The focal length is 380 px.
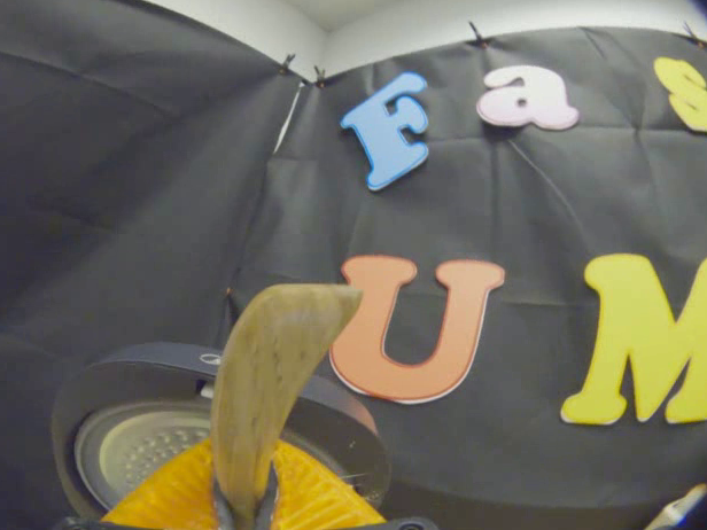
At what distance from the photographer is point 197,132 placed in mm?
948

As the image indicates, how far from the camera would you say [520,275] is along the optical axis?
2.132 ft

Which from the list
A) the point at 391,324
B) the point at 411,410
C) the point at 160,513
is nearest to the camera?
the point at 160,513

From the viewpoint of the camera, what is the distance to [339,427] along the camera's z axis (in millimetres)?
153

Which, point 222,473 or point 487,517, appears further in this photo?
point 487,517

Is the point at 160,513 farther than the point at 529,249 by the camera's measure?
No

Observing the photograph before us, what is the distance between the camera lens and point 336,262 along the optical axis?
2.853 ft

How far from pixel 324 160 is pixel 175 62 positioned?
0.598 meters

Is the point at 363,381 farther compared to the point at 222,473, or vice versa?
the point at 363,381

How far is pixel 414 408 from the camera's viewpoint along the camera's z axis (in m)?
0.627

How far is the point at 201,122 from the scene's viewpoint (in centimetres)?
96.1

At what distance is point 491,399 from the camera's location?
572mm

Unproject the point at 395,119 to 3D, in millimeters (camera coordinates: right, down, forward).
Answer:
(137, -442, 964)

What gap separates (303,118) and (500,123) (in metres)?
0.650

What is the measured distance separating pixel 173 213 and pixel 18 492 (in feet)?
3.147

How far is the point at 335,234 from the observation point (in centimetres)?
90.8

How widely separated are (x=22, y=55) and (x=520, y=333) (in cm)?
148.3

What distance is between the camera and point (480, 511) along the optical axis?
0.475 meters

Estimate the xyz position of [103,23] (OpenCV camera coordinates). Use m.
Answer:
(-0.688, -0.927, 0.777)

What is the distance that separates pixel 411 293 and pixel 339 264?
198 millimetres

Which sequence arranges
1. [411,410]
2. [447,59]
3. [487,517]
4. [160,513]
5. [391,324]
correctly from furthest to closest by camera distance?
[447,59] → [391,324] → [411,410] → [487,517] → [160,513]

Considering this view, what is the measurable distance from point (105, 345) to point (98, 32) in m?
1.097

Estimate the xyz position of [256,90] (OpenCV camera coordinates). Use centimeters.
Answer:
(-26.8, -65.1, 108.2)
